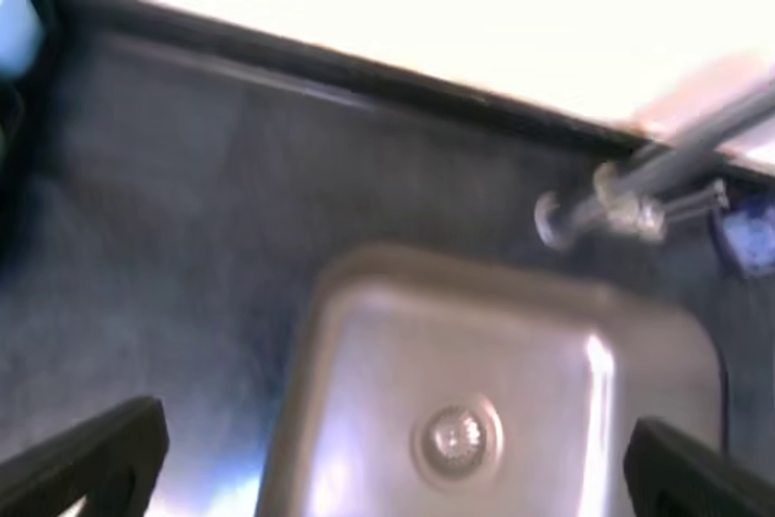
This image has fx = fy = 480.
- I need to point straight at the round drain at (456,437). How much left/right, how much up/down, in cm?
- Right 4.9 centimeters / down 25.6 centimeters.
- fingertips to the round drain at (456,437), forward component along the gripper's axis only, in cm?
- 22.2 centimeters.
